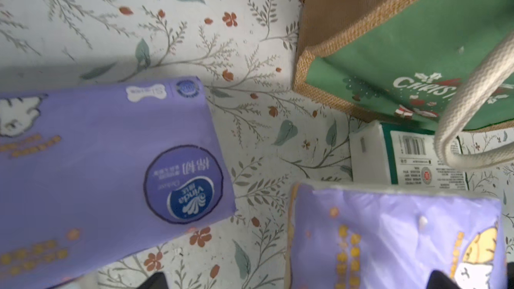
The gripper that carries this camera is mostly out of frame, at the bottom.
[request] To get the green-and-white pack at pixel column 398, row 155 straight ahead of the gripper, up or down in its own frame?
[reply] down
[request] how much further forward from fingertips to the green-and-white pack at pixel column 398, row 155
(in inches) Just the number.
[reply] 6.6
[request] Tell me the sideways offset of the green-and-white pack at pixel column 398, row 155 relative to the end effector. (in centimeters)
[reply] right: 10.5
